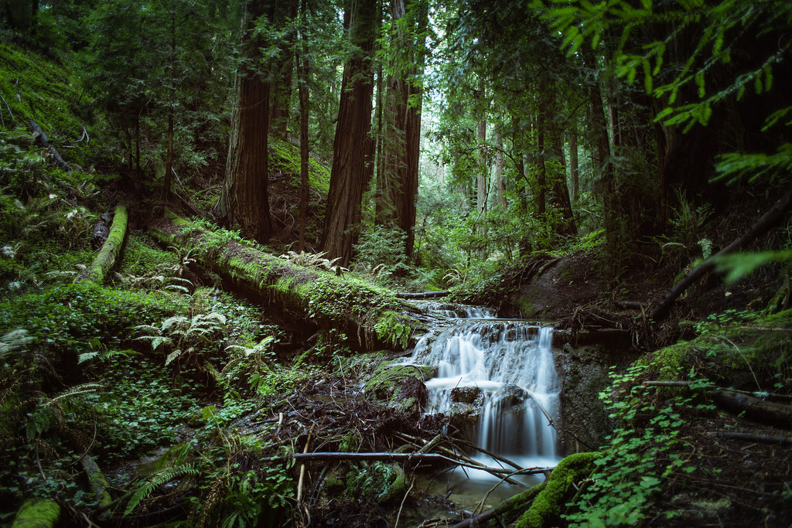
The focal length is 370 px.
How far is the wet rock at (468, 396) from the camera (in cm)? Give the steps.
Edge pixels: (450, 395), (482, 394)
Physical size ≈ 38.3 cm
Size in the image = √((482 − 450)² + (395 − 394)²) = 32 px
Distance = focal length × physical size / size in the image = 370 × 38.3 / 32 = 442.8 cm
